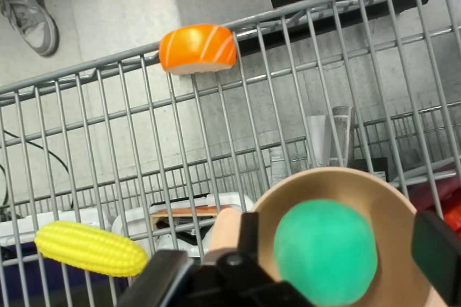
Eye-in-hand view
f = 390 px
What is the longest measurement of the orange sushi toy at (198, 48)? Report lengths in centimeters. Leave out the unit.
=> 5.9
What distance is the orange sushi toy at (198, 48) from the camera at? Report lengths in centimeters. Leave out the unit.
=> 28.1
